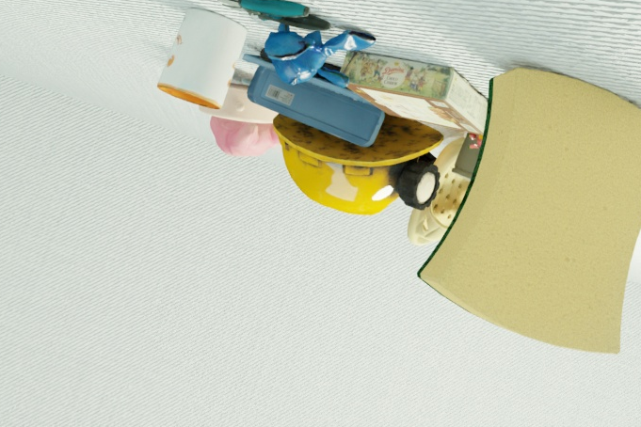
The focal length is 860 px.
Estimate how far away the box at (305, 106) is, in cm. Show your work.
Edge pixels: (243, 58), (384, 114)
Real span ≈ 20.4 cm
Apparent span = √((384 - 243)² + (114 - 58)²) = 152 px
Distance = focal length · real span / apparent span = 860 · 20.4 / 152 = 115.4 cm
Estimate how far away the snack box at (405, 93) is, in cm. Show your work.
Edge pixels: (341, 71), (487, 102)
Real span ≈ 18.0 cm
Apparent span = √((487 - 341)² + (102 - 71)²) = 149 px
Distance = focal length · real span / apparent span = 860 · 18.0 / 149 = 103.9 cm
